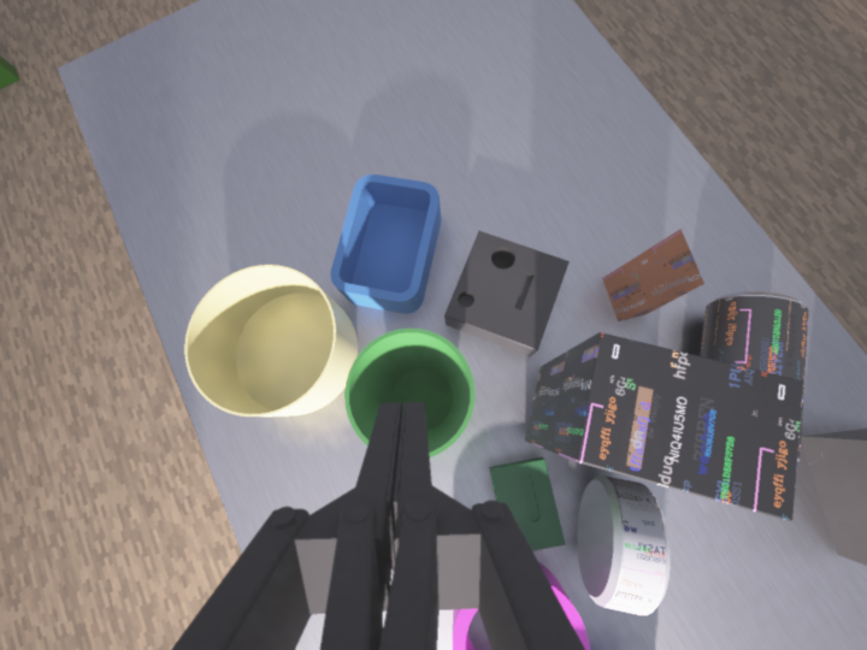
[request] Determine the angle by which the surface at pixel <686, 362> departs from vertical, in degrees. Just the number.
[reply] 90
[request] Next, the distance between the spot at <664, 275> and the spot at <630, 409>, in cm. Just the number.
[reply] 16.0
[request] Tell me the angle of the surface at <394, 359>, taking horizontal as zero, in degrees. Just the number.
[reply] 83
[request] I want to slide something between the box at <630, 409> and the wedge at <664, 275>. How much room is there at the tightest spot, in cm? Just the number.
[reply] 5.8
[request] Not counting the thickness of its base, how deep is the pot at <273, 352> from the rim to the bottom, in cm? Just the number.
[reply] 6.9
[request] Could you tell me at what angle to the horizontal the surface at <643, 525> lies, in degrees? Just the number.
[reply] 28
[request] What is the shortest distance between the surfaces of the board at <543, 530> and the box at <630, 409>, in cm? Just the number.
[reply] 0.9
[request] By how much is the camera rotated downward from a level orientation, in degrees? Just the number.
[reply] 77
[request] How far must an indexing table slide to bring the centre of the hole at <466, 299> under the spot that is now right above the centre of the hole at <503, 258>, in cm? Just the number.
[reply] 5.0
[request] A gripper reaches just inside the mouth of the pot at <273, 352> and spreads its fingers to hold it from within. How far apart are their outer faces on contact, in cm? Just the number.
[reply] 11.7
